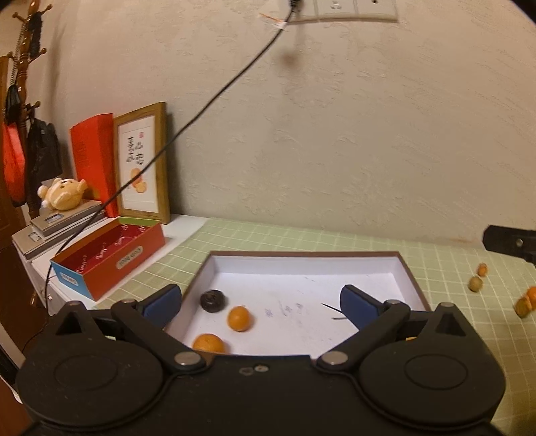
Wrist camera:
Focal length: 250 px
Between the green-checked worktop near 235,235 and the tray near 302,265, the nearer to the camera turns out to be the tray.
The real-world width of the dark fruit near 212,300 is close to 0.039 meters.
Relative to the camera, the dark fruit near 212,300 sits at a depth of 0.343 meters.
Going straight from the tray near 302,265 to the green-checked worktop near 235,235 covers 0.205 meters.
